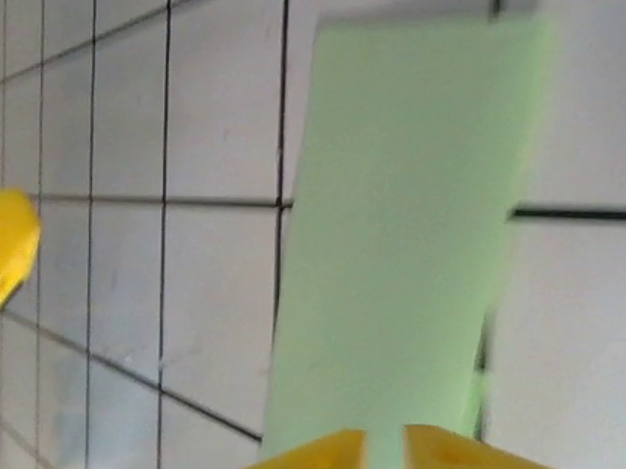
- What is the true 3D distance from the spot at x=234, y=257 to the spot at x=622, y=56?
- Roughly 7.1 in
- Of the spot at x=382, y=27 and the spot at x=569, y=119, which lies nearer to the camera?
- The spot at x=569, y=119
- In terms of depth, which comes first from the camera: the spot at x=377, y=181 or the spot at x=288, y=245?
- The spot at x=377, y=181
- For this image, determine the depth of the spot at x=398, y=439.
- Roughly 7.7 in
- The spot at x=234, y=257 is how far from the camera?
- Roughly 10.6 in
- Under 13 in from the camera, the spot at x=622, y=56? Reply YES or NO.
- YES
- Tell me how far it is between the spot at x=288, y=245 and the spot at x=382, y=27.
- Roughly 3.6 in
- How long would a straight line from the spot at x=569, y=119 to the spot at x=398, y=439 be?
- Roughly 4.5 in
